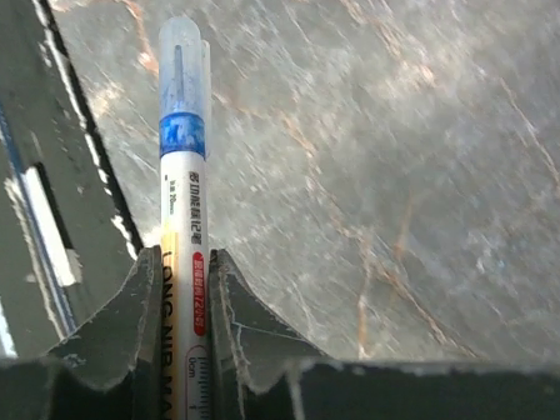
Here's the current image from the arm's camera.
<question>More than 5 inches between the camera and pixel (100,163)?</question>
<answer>Yep</answer>
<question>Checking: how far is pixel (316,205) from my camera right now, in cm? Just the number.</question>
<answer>20.4</answer>
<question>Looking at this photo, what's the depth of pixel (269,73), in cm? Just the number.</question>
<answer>21.1</answer>
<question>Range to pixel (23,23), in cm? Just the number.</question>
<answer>28.3</answer>
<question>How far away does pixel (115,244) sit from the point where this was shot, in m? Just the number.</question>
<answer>0.256</answer>
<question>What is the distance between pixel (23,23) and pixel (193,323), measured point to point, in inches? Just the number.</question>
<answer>9.6</answer>
